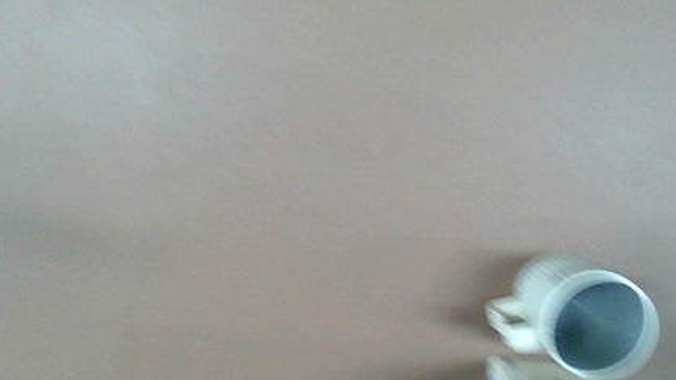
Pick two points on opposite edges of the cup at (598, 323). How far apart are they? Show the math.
True span ~ 12.5 cm
Opposite edges: (514, 291), (655, 345)
Span in the image = sqrt((655 - 514)**2 + (345 - 291)**2) = 151 px
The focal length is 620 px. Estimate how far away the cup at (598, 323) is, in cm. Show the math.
Depth = focal length * true span / span in the image = 620 * 12.5 / 151 = 51.3 cm
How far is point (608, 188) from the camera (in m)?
0.55
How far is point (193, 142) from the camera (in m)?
0.55
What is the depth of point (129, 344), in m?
0.58
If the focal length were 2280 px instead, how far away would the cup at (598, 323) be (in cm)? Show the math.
Depth = focal length * true span / span in the image = 2280 * 12.5 / 151 = 188.7 cm
